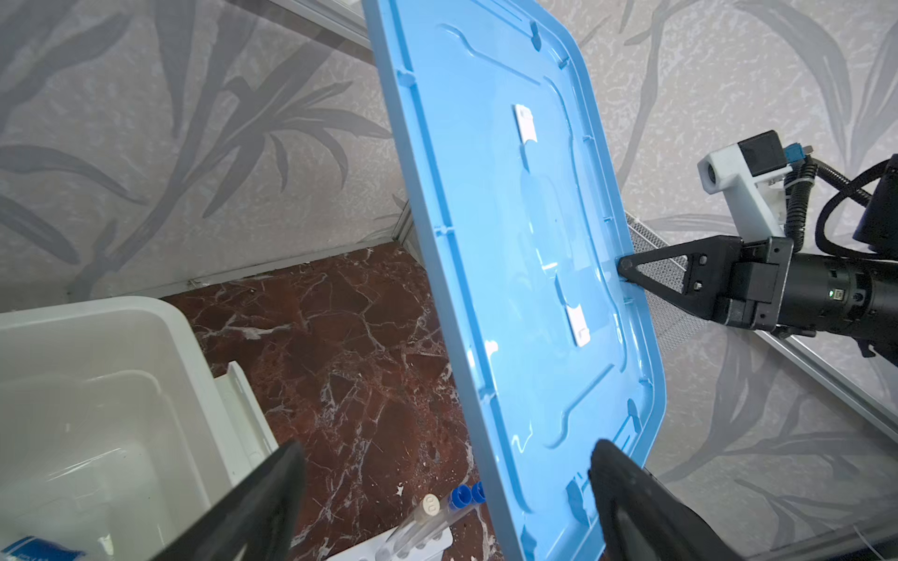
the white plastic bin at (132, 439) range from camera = 0.306 m
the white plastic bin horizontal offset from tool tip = left 0.305 m
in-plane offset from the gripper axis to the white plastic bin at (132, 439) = left 0.305 m and down 0.180 m
